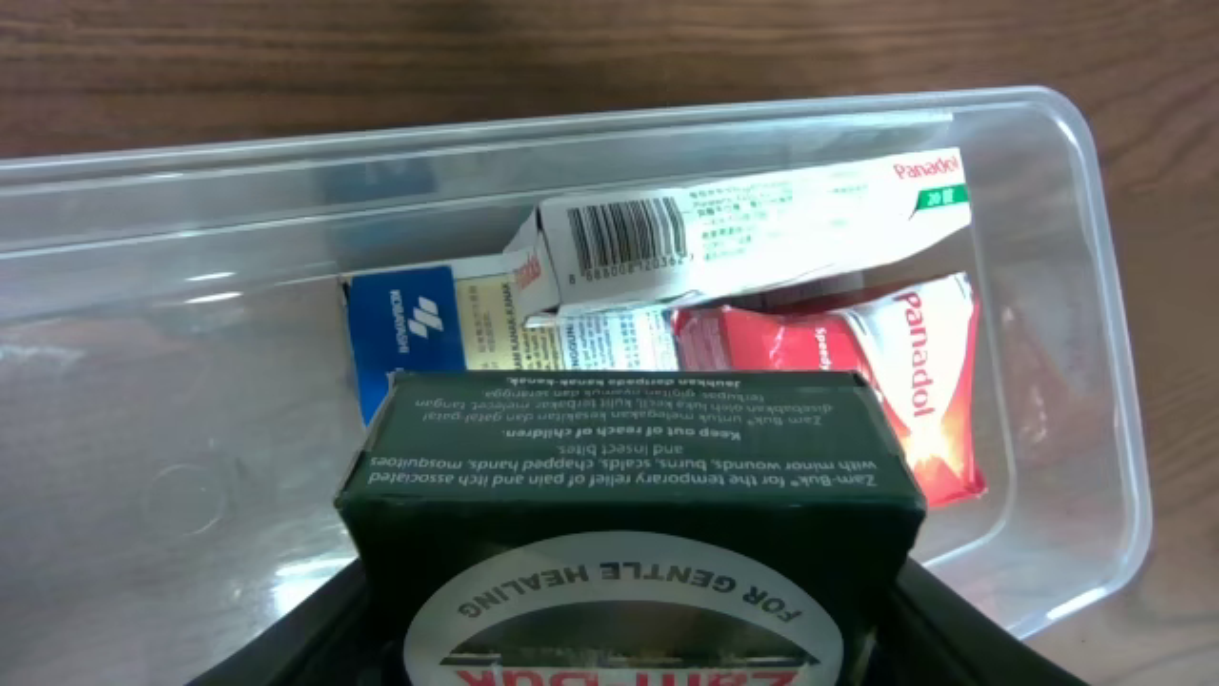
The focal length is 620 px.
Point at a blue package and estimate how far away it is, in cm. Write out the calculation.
Pixel: (404, 324)
Opposite edges: (353, 351), (459, 335)
Span in the image = √((459 - 353)² + (351 - 335)²) = 107 px
Physical span ≈ 2.7 cm
Depth = focal length × physical span / span in the image = 620 × 2.7 / 107 = 15.6 cm
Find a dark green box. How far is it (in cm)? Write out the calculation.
Pixel: (633, 530)
Opposite edges: (349, 528), (917, 528)
Span in the image = 917 - 349 = 568 px
Physical span ≈ 6.0 cm
Depth = focal length × physical span / span in the image = 620 × 6.0 / 568 = 6.5 cm
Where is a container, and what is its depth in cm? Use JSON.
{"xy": [179, 412], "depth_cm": 17.5}
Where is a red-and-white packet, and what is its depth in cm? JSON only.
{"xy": [899, 336], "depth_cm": 17.3}
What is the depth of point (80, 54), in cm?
17.0
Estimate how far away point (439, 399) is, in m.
0.078
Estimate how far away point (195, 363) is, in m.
0.176
